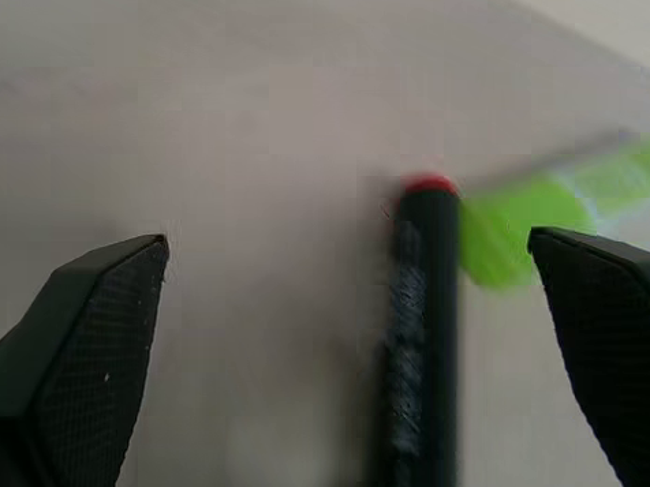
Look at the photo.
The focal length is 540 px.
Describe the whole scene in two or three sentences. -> Two dark gripper fingers reach in from the left and right edges over a plain, pale grey surface. A black, marker-like stick with a red end lies between them, and a blurry bright green object is next to it on the right. The picture is dim and somewhat out of focus.
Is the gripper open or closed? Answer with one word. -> Open
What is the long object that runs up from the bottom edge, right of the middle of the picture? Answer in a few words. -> A black marker with a red end
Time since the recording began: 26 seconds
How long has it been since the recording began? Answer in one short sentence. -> It has been 26 seconds since the recording began.
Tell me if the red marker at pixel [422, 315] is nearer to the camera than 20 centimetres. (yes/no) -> Yes
